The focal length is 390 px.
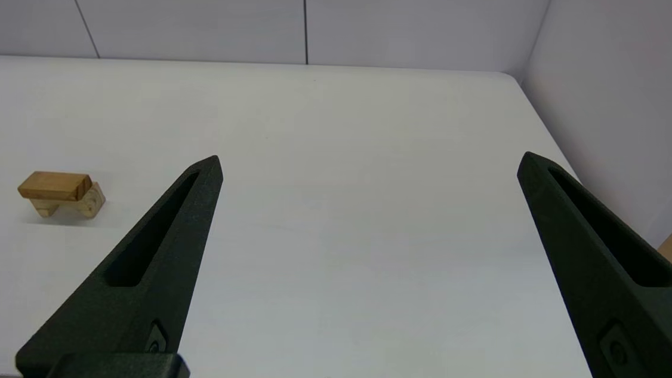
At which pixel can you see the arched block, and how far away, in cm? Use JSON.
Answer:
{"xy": [92, 202], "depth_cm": 39.9}

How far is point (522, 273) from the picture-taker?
1.171 ft

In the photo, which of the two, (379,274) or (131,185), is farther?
(131,185)

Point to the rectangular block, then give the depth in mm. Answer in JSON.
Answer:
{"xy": [55, 185], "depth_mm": 376}

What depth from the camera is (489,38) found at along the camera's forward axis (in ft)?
2.06

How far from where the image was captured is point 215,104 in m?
0.58

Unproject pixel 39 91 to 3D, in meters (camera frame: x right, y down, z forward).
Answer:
(-0.476, -0.157, 0.607)

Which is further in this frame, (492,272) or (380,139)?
(380,139)

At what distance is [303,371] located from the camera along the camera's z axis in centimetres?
29.0

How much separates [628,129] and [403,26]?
35.2 cm

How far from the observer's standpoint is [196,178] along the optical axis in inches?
4.34

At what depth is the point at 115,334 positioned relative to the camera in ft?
0.22

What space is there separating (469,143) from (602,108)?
16.4 cm

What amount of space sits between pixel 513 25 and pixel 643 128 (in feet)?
0.93

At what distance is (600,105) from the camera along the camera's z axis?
18.88 inches

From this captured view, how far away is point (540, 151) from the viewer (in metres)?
0.50

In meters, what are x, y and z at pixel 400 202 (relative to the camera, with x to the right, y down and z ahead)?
(0.071, 0.014, 0.426)

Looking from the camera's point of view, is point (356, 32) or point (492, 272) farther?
point (356, 32)

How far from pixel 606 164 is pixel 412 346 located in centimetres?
35.3
